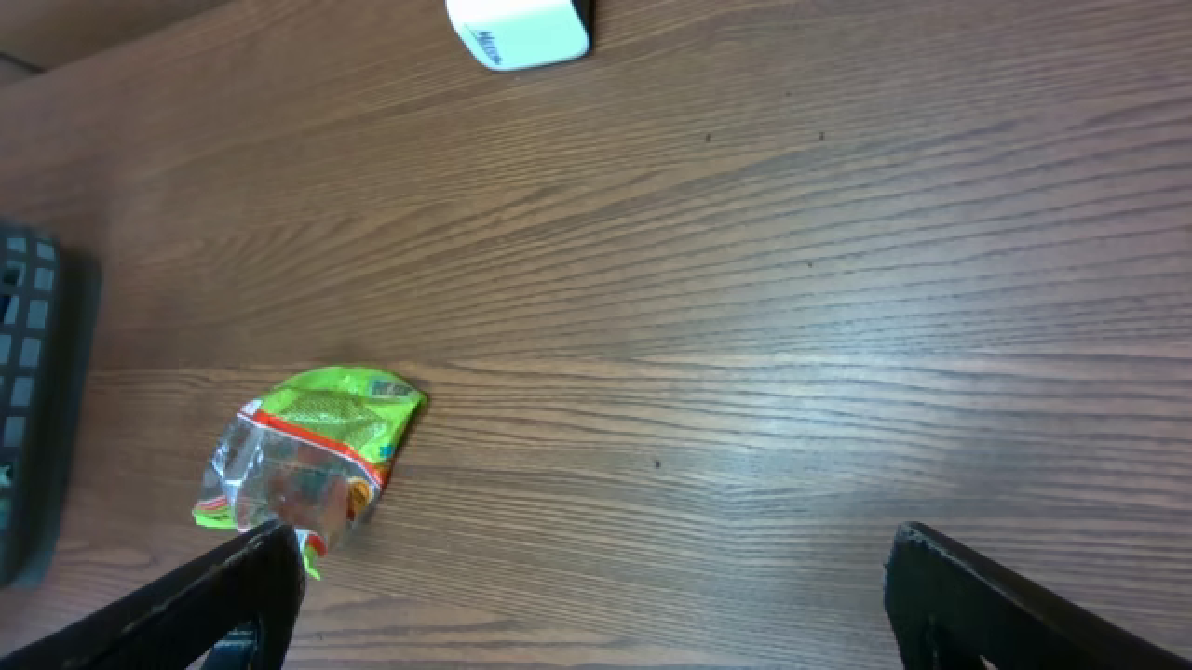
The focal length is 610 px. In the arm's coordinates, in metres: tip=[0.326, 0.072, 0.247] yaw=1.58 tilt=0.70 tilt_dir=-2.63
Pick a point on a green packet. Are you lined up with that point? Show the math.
Green packet: pixel (300, 464)
Spot straight below the gripper: (771, 473)
Offset right in the picture ≈ -0.295 m
Offset up in the picture ≈ 0.000 m
Picture right, in the arm's axes = (cos(yaw), sin(yaw)) = (cos(1.58), sin(1.58)) = (-0.009, 1.000)
Picture up, in the arm's axes = (-sin(yaw), cos(yaw)) = (-1.000, -0.009)
Move = offset right · picture right + offset up · picture up = -0.295 · (-0.009, 1.000) + 0.000 · (-1.000, -0.009) = (0.003, -0.295) m
Target = tip + move = (0.326, 0.072) + (0.003, -0.295) = (0.329, -0.223) m
Distance to move = √(0.003² + (-0.295)²) = 0.295 m
Lined up (within 0.02 m)? 0.295 ≥ 0.02, so no
